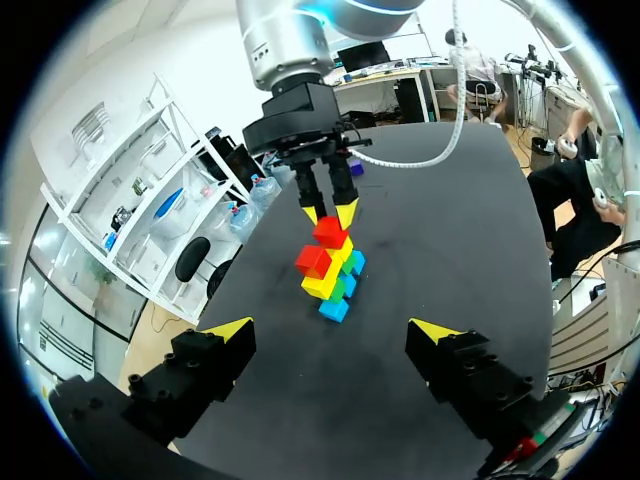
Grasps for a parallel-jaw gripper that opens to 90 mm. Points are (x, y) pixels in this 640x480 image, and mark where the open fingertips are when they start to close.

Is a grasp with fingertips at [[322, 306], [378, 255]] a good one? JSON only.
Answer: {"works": false, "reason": "misses"}

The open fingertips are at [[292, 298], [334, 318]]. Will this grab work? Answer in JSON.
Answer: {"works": false, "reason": "slips"}

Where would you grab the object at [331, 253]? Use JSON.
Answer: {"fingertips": [[299, 279], [348, 234]]}

